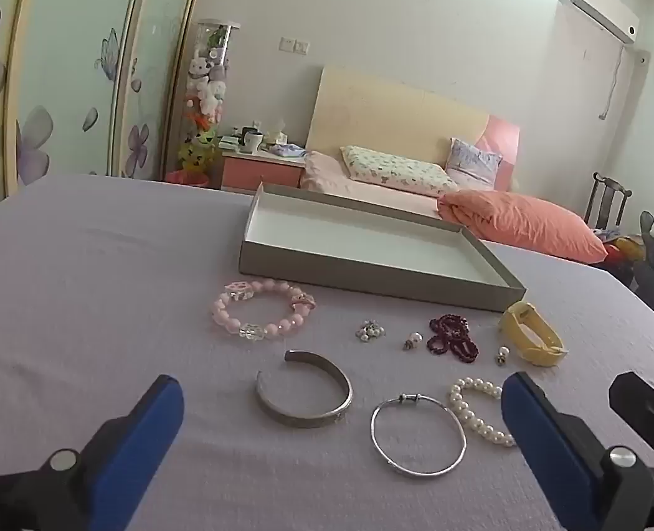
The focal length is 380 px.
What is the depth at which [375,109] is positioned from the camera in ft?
7.402

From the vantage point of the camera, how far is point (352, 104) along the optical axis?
2.226 m

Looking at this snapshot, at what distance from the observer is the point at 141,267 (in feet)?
1.108

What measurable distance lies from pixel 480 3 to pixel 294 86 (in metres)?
1.431

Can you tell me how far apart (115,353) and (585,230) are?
1.809 meters

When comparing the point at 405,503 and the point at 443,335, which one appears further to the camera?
the point at 443,335

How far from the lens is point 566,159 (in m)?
2.655

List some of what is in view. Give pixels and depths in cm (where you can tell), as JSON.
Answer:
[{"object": "grey tray", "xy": [378, 271], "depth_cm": 37.9}, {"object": "lilac-covered table", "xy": [34, 315], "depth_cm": 24.0}, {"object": "pink bead bracelet", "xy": [261, 310]}]

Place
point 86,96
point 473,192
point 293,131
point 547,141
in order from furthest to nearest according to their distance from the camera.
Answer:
point 547,141
point 293,131
point 473,192
point 86,96

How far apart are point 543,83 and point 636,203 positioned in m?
1.230

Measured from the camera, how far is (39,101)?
0.748 meters

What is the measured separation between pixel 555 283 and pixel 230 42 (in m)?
2.144

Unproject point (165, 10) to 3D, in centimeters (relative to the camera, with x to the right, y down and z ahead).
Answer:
(-82.3, -127.5, 147.6)

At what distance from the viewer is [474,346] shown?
336mm

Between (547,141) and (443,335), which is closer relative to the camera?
(443,335)

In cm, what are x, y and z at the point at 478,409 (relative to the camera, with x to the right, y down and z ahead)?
(11.8, 11.4, 26.9)

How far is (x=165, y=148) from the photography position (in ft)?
7.199

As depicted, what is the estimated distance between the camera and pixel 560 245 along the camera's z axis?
141.4 cm
